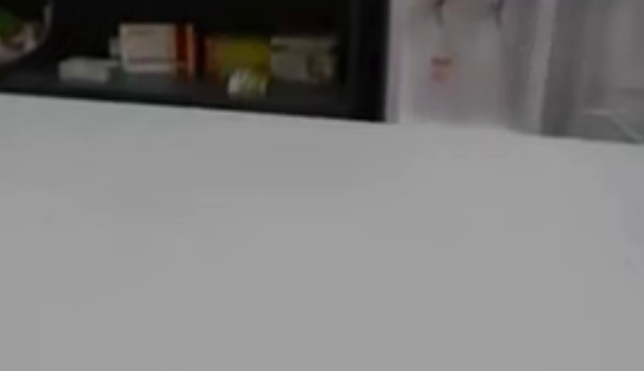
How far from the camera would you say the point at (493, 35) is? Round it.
60 in.
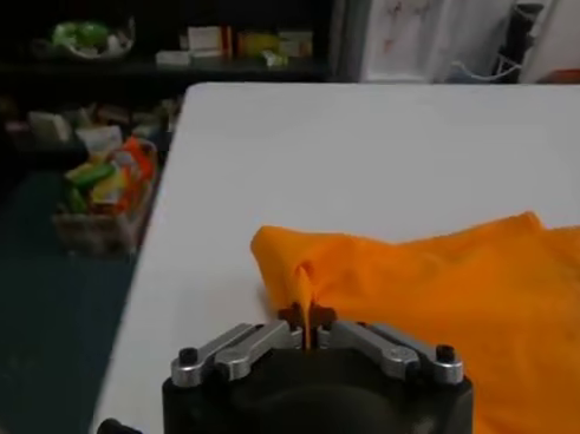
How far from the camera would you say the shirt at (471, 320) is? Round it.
10 in.
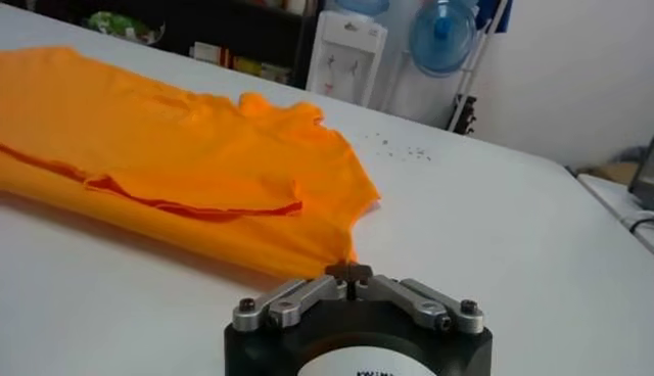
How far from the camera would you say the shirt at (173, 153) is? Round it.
14 in.
